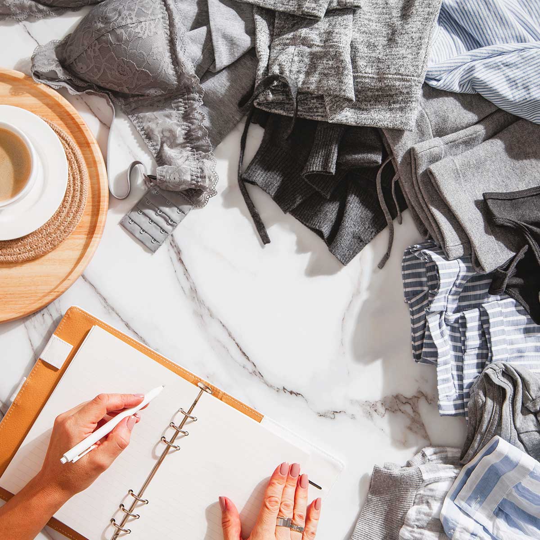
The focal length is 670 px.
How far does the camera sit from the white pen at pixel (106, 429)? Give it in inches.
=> ~28.2 in
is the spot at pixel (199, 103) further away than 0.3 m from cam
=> yes
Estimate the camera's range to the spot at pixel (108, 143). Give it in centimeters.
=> ~79.0 cm
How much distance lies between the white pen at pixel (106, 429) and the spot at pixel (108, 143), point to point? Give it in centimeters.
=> ~32.6 cm
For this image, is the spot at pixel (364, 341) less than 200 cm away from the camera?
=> yes
